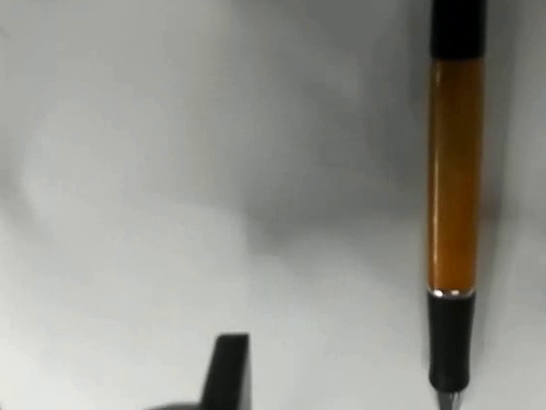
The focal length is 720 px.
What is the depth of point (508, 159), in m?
0.180
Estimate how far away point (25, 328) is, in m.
0.232
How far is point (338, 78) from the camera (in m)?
0.177
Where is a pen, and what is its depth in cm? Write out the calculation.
Pixel: (456, 172)
Endpoints: (428, 175), (480, 177)
Size in the image = √((480 - 428)² + (177 - 175)²) = 52 px
Real size ≈ 1.3 cm
Distance from the camera = focal length · real size / size in the image = 720 · 1.3 / 52 = 18.0 cm
